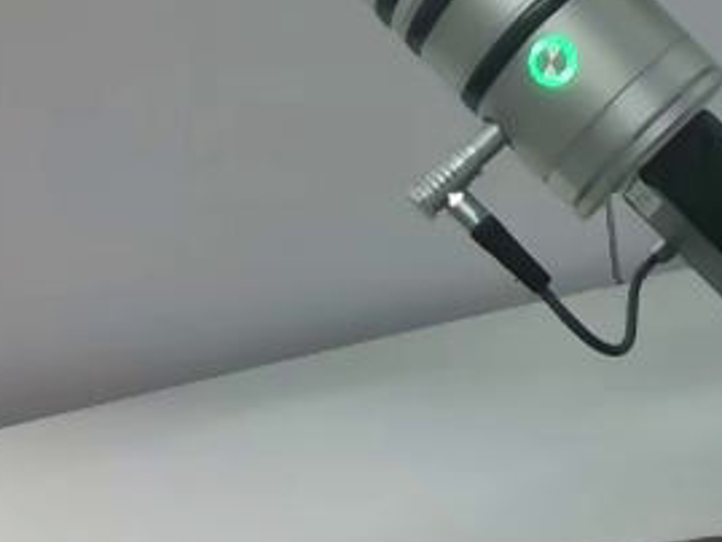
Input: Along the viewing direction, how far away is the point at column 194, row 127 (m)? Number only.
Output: 0.867
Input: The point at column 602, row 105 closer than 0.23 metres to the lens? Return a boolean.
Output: False
